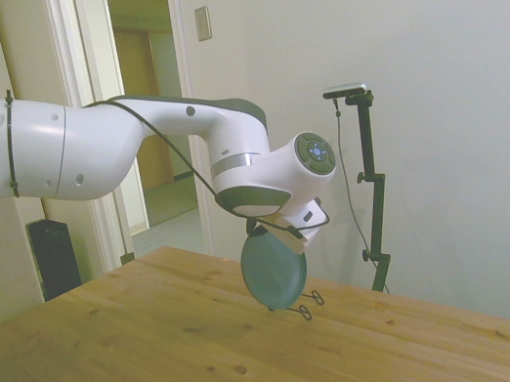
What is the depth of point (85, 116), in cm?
42.3
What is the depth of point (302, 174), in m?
0.52
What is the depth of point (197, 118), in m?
0.55
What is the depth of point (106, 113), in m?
0.44
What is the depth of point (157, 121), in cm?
51.3
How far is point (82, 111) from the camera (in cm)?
42.8
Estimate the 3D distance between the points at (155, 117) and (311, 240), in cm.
35.1
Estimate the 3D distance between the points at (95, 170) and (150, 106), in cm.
12.9
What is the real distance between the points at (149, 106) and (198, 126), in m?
0.09
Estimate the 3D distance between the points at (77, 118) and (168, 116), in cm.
13.8
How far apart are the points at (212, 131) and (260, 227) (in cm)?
27.1
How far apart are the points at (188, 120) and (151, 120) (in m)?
0.06
